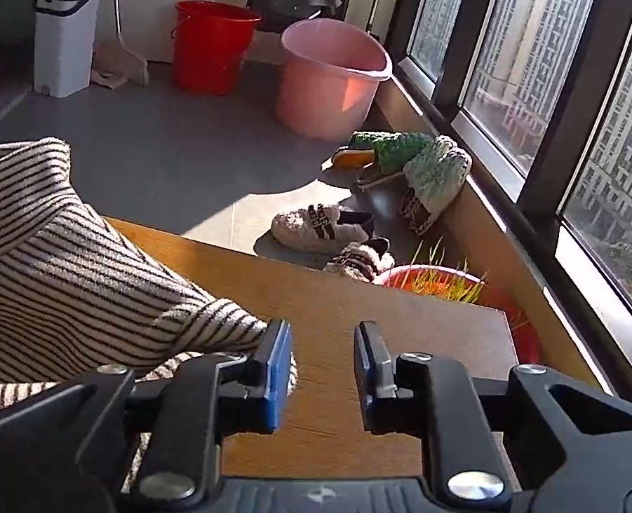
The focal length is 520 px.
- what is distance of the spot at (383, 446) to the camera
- Approx. 0.21 metres.
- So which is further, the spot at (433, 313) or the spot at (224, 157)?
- The spot at (224, 157).
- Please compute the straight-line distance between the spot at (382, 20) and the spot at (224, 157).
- Approx. 1.05 metres.
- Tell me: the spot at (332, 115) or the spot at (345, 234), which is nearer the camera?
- The spot at (345, 234).
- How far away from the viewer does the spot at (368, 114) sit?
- Approx. 1.97 metres.
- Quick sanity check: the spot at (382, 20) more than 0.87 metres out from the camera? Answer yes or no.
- Yes.
